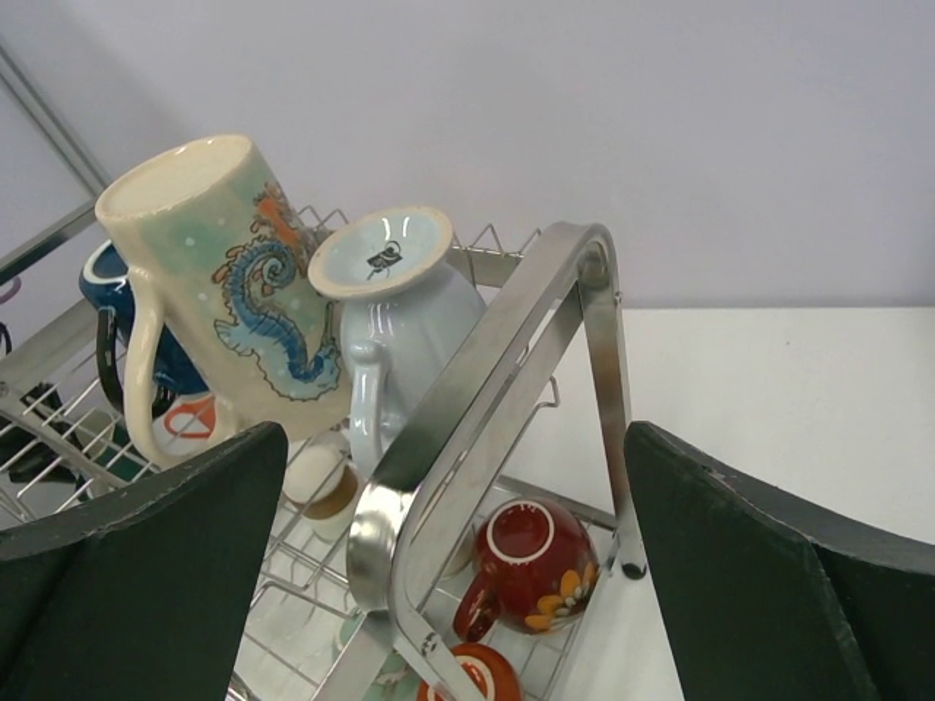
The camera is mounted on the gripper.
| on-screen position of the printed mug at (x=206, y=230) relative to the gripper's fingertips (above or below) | Above |
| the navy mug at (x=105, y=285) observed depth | 31 cm |
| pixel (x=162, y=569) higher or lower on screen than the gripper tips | Lower |
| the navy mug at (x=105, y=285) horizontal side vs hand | Left |
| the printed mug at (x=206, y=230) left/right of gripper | Left |
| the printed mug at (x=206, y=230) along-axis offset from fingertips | 11 cm |
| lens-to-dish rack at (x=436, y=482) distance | 18 cm |
